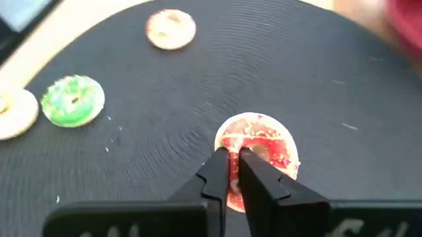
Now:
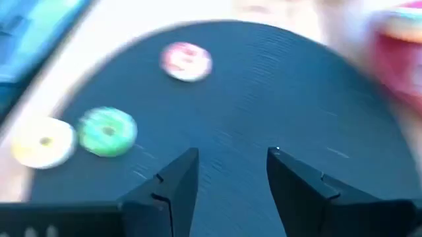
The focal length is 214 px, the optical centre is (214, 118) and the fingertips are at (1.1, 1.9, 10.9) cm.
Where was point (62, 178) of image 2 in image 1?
[19, 150]
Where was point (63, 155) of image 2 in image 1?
[20, 124]
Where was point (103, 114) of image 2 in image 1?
[69, 81]
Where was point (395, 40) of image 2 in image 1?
out of view
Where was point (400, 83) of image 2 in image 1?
out of view
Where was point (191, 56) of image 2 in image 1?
[176, 22]
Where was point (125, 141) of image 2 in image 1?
[90, 110]
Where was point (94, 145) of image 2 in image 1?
[53, 114]
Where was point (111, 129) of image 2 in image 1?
[74, 96]
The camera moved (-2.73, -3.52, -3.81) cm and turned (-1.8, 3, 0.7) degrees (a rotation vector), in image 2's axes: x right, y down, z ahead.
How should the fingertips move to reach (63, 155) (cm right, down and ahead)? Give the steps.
Same point in image 1: (20, 124)
Lens distortion: small
With the camera's turn undone = (20, 124) rotated by (1.8, -3, -0.7) degrees = (-1, 120)
Parallax in x = -1 - 63 = -64 px
Pixels from centre = -1 - 214 = -215 px
Depth = (focal length * move right - pixels from centre * move ahead) / parallax = (214 * (-2.73) - (-215) * (-3.81)) / (-64) = (-584.22 - 819.15) / (-64) = -1403.37 / (-64) = 21.9 cm
Right of the camera: about -15.6 cm
Down from the camera: about 3.7 cm
From the fingertips = (right, down, depth) - fingertips = (-15.6, 3.7, 21.9) - (1.1, 1.9, 10.9) = (-16.7, 1.8, 11.0) cm
Between the fingers? no
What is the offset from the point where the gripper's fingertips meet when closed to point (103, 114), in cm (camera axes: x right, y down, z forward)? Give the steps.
Same point in image 1: (69, 81)
Lens distortion: small
With the camera's turn undone = (69, 81) rotated by (1.8, -3, -0.7) degrees = (51, 74)
Parallax in x = 51 - 103 = -52 px
Pixels from centre = 51 - 214 = -163 px
Depth = (focal length * move right - pixels from centre * move ahead) / parallax = (214 * (-2.73) - (-163) * (-3.81)) / (-52) = (-584.22 - 621.03) / (-52) = -1205.25 / (-52) = 23.2 cm
Right of the camera = (x - centre x) * depth / focal length = (103 - 214) * 23.2 / 214 = -12.0 cm
Down from the camera = (y - centre y) * depth / focal length = (114 - 118) * 23.2 / 214 = -0.4 cm
From the fingertips = (right, down, depth) - fingertips = (-12.0, -0.4, 23.2) - (1.1, 1.9, 10.9) = (-13.1, -2.3, 12.3) cm
Between the fingers? no
